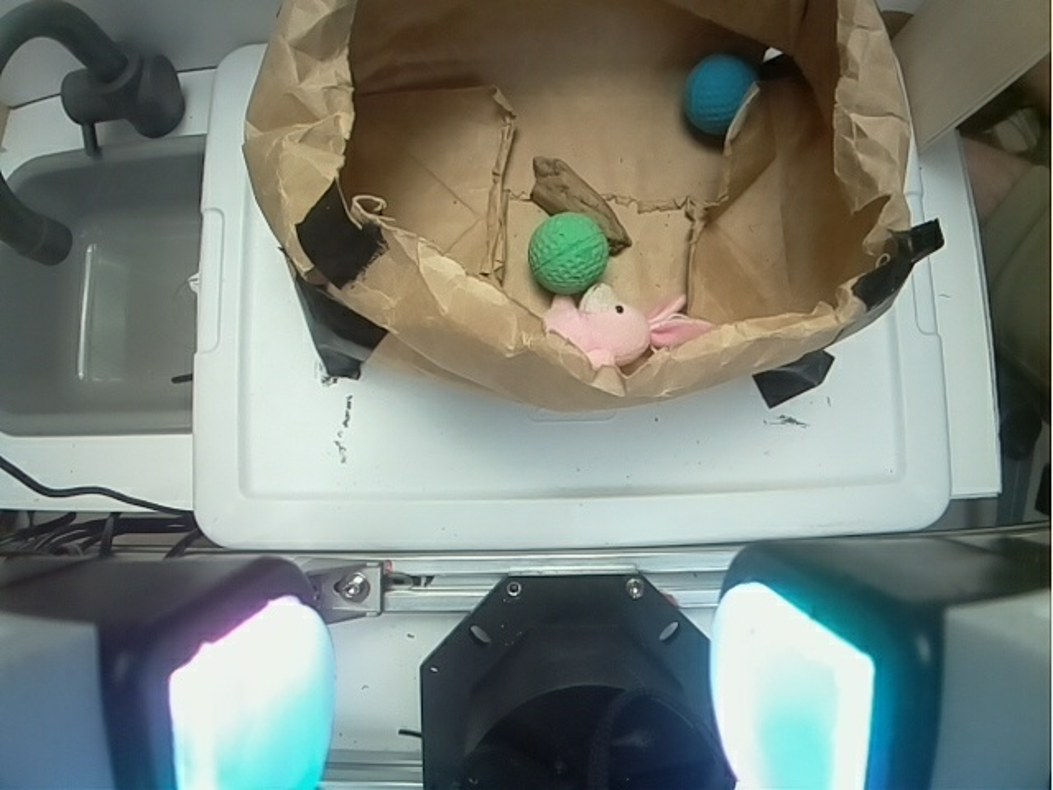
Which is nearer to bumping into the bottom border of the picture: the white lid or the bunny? the white lid
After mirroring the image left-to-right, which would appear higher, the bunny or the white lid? the bunny
